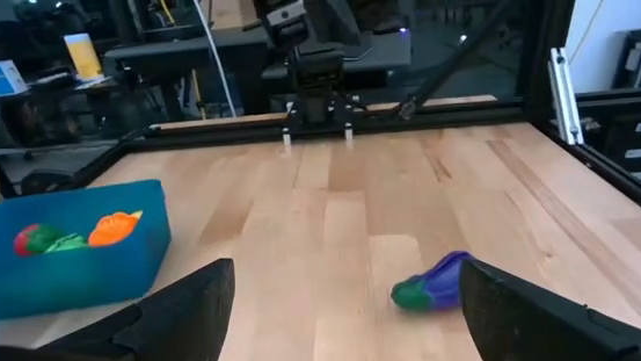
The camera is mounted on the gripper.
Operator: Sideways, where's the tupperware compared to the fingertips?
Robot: 22.7 centimeters to the left.
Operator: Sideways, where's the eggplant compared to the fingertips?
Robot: 7.8 centimeters to the right.
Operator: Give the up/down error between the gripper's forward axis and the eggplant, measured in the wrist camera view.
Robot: 9.1 centimeters down.
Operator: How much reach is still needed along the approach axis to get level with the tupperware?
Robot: 17.5 centimeters.
